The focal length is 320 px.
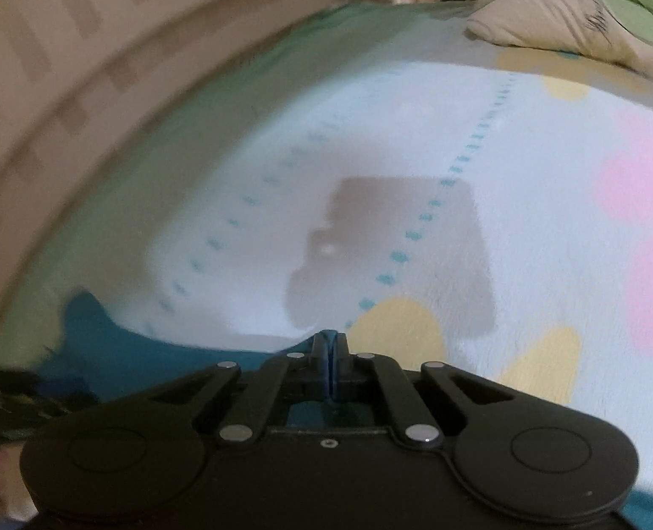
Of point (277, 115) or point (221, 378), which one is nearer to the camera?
point (221, 378)

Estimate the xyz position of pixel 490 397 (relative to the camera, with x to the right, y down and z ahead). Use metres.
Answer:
(0.043, 0.034, 0.070)

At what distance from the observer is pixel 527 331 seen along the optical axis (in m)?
0.151

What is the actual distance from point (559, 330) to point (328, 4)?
3.084ft

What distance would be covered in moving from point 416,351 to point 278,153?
0.863 feet

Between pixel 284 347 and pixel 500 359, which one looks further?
pixel 284 347

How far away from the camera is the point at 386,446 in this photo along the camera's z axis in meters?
0.053

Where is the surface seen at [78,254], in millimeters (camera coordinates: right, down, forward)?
(-388, -19, 389)

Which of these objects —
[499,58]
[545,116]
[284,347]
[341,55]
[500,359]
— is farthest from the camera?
[341,55]

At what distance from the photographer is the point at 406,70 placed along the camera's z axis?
14.77 inches

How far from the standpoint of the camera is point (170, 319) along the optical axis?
24.9 centimetres

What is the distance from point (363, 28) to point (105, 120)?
22.51 inches

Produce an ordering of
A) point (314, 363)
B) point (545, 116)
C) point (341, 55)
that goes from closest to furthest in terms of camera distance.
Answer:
point (314, 363) < point (545, 116) < point (341, 55)

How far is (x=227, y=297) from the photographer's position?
24.1 cm

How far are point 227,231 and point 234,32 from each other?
536 mm

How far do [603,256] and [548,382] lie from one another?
0.318 feet

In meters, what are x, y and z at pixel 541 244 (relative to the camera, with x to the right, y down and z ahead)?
(0.141, -0.015, 0.176)

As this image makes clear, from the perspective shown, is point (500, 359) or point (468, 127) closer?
point (500, 359)

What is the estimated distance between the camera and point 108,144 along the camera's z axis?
431 mm

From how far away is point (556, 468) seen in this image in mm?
38

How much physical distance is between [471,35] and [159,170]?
58.0 cm

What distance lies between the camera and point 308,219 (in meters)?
0.259

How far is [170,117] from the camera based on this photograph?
1.714 feet
